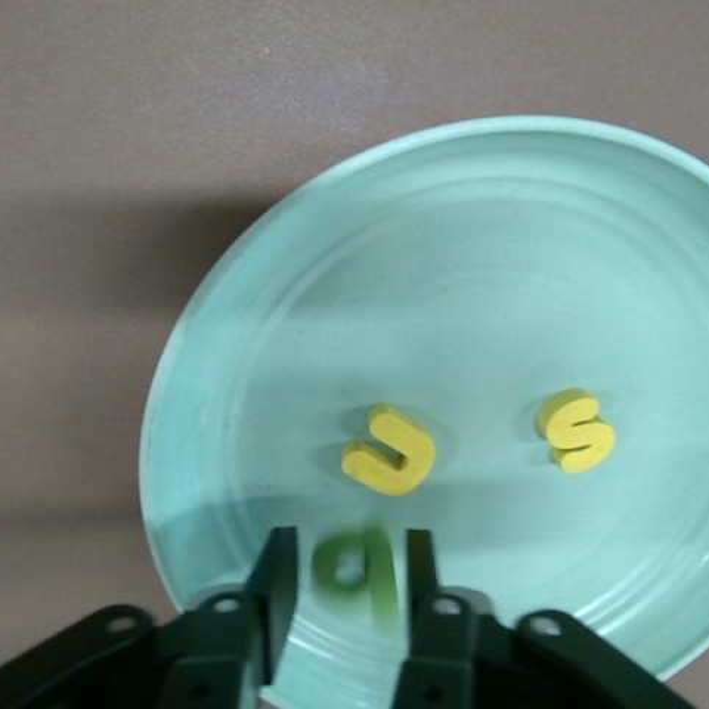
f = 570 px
In this camera frame, the fingers aim at the green plate at (535, 265) once they move up.
Only counting the approach direction, the green plate at (535, 265) is forward of the fingertip plane by 0.5 inches.
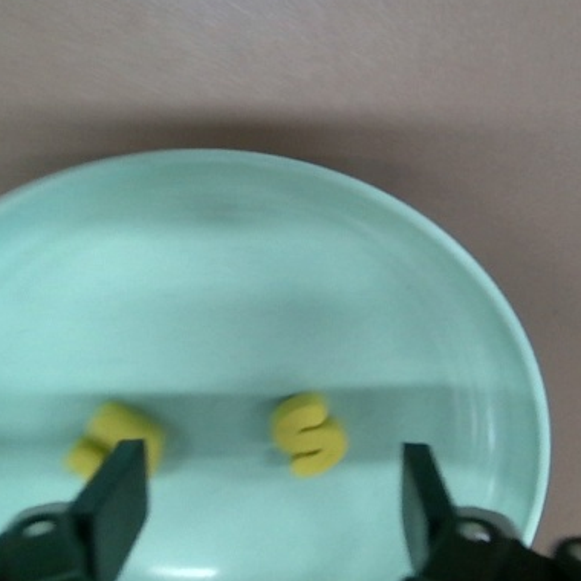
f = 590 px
Only counting the approach direction, the yellow letters at (309, 431) is forward of the fingertip plane by 0.8 inches.
